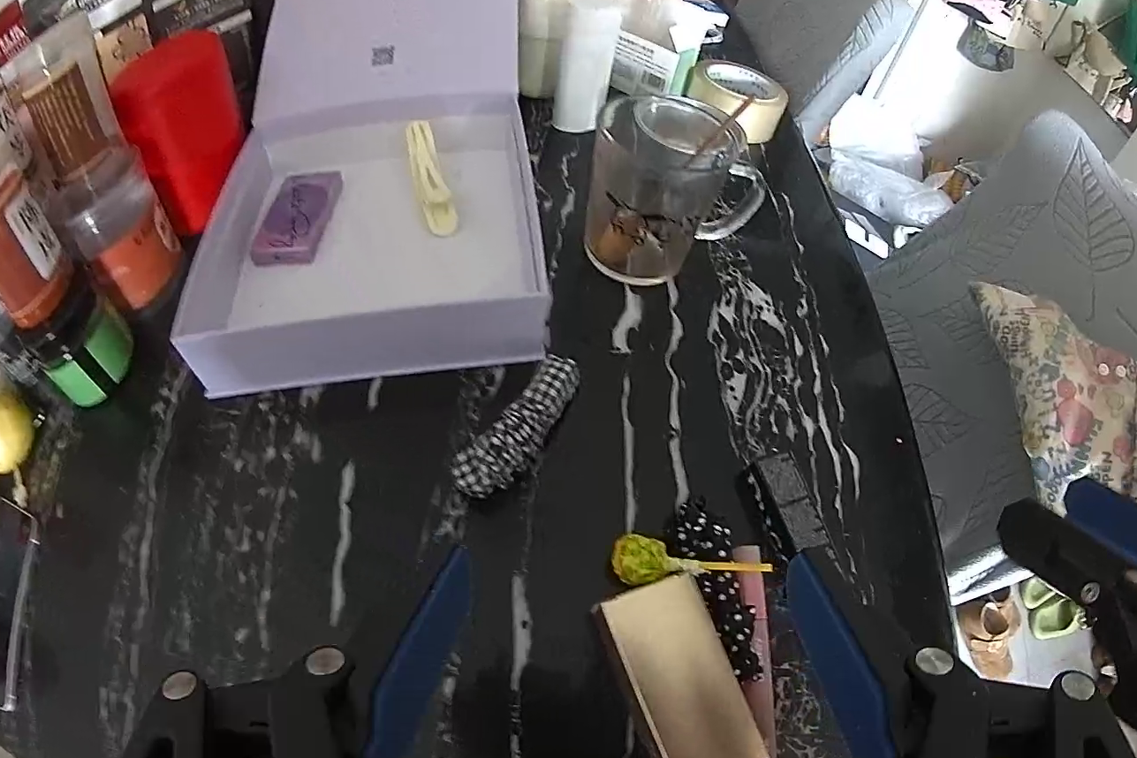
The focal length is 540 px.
(1) Which has the larger distance to the camera, the checkered scrunchie or the gold box at pixel (683, 684)?
Solution: The checkered scrunchie.
(2) width of the checkered scrunchie (cm)?
Solution: Approximately 2.8cm.
(3) Nearer to camera: the purple bar, or the open lilac box at pixel (360, 331)?
Solution: The open lilac box.
(4) Would you say the cream hair clip or the green lollipop is farther from the camera?
Solution: The cream hair clip.
